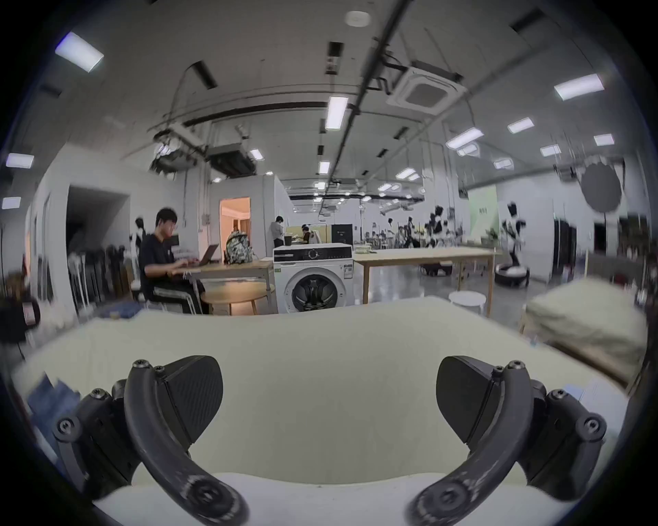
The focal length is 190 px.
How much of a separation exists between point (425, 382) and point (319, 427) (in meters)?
0.27

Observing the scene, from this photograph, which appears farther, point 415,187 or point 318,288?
point 415,187

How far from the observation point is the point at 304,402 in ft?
1.19

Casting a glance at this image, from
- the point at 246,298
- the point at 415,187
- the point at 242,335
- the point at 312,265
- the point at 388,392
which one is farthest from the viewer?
the point at 415,187

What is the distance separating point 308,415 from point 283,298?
114.7 centimetres

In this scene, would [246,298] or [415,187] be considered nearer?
[246,298]

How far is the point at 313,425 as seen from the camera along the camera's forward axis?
299mm

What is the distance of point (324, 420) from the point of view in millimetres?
313

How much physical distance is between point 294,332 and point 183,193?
629.1 cm

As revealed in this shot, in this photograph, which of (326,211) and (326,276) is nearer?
(326,276)

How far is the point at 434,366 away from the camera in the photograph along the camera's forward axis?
43.1cm

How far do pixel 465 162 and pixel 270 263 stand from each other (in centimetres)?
694.8

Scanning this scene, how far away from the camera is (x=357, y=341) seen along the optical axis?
61.9 cm

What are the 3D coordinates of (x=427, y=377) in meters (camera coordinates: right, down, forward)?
(0.250, 0.289, 0.398)

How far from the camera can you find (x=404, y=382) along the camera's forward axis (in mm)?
397

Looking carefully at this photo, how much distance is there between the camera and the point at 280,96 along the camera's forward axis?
10.039 feet

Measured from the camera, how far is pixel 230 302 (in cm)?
149.2

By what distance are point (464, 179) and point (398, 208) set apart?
269.0 cm

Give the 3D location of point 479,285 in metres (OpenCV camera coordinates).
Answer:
(2.754, 0.417, 2.868)

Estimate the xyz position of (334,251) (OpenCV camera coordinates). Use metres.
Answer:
(0.042, -0.086, 1.406)

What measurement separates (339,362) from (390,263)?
107.0 centimetres

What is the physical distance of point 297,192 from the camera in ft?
24.70

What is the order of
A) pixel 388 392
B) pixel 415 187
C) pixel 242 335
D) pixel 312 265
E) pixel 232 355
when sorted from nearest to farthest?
1. pixel 388 392
2. pixel 232 355
3. pixel 242 335
4. pixel 312 265
5. pixel 415 187
